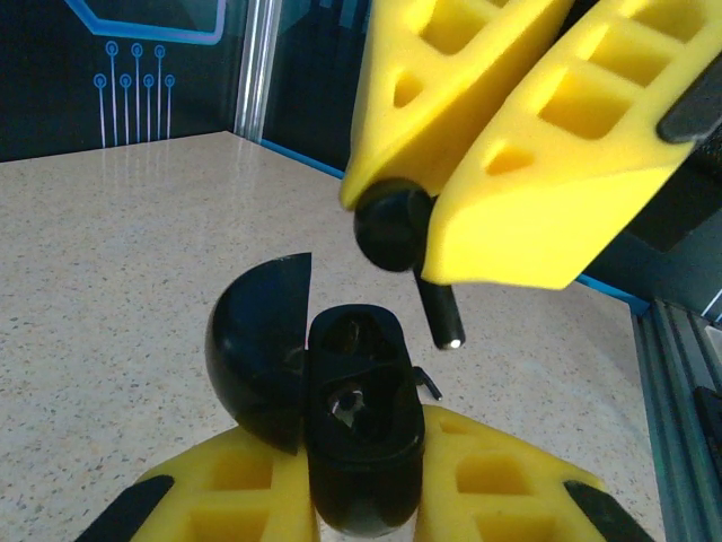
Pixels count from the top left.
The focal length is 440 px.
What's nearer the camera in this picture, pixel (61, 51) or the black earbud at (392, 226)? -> The black earbud at (392, 226) sits closer.
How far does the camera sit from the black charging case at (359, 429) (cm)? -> 7.3 cm.
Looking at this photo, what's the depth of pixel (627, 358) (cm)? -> Roughly 46.6 cm.
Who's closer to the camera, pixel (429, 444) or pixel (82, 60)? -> I'd say pixel (429, 444).
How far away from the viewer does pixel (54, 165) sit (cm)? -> About 51.3 cm from the camera.
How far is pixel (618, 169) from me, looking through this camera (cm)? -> Close to 5.9 cm.
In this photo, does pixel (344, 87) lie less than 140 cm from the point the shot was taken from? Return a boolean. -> True
